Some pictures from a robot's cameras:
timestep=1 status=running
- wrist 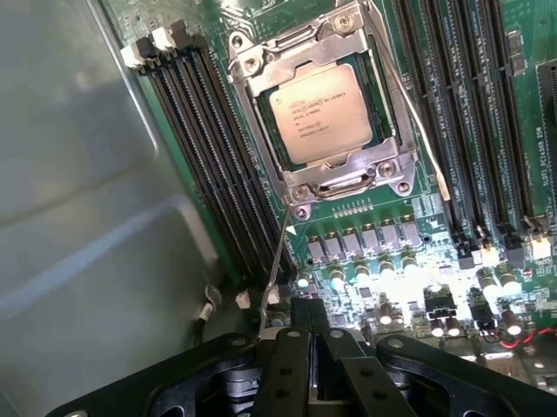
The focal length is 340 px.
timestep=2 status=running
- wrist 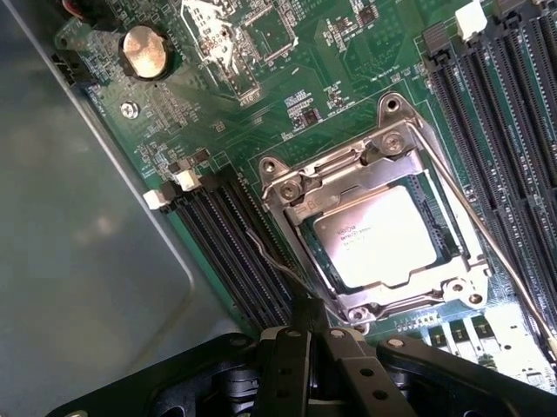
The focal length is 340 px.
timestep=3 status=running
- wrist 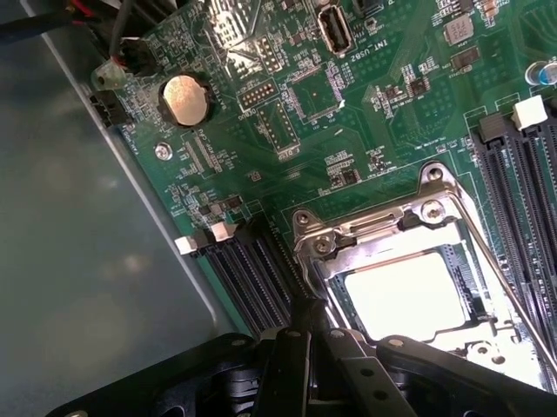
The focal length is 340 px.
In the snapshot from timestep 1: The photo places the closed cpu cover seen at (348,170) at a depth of 16.9 centimetres.
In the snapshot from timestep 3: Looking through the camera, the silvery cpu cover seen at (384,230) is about 13.7 centimetres away.
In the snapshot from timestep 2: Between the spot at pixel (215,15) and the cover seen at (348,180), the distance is 8.3 centimetres.
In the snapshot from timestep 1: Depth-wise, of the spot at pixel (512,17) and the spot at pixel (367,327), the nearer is the spot at pixel (512,17).
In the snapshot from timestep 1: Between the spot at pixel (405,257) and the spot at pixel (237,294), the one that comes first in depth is the spot at pixel (405,257).
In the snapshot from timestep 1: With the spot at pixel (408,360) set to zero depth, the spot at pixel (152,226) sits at 8.6 centimetres.
